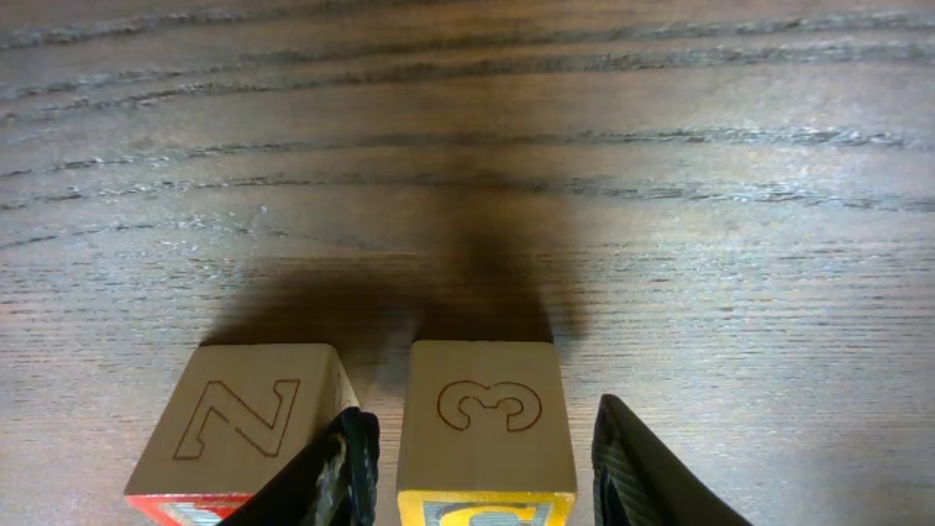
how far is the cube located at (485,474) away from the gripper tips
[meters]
about 0.019 m
